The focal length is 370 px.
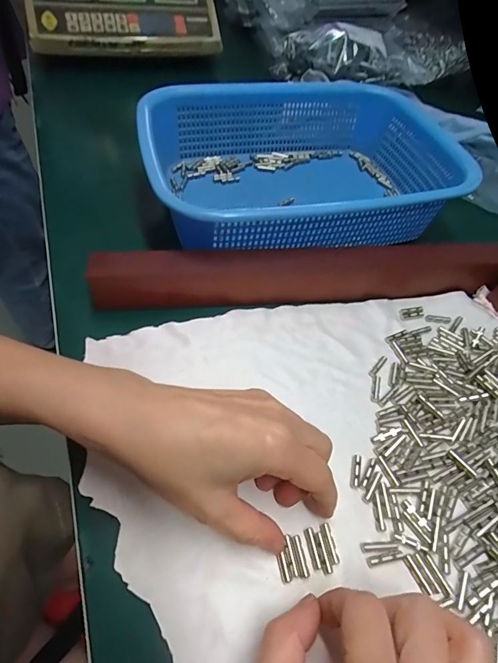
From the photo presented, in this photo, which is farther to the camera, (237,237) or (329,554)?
(237,237)

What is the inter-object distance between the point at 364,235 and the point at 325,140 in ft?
0.604

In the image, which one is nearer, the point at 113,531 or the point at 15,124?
the point at 113,531

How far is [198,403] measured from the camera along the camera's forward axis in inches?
7.20

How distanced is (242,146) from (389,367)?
0.991 feet

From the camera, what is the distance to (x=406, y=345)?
296mm

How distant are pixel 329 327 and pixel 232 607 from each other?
197mm

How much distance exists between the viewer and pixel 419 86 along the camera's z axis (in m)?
0.585

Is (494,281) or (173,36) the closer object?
(494,281)

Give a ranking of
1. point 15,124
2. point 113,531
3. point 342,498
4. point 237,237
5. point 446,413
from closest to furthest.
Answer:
point 113,531 < point 342,498 < point 446,413 < point 237,237 < point 15,124

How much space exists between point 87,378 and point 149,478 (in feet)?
0.192

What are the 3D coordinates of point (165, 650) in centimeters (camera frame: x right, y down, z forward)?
(-4.0, 15.2, 17.7)

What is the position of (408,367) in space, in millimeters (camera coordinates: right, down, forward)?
(121, 27, 282)

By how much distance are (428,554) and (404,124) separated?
406 millimetres

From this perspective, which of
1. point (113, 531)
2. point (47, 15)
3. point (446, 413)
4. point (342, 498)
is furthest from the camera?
point (47, 15)

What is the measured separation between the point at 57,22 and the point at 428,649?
71.8 cm

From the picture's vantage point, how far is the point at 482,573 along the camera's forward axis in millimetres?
206

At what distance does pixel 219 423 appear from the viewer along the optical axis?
176 millimetres

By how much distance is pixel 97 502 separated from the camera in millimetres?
213

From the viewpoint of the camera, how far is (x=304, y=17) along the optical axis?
20.73 inches

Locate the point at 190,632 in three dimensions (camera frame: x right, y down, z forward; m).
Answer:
(-0.029, 0.148, 0.182)

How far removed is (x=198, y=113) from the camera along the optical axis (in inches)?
15.22

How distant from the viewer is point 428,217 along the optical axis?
341mm
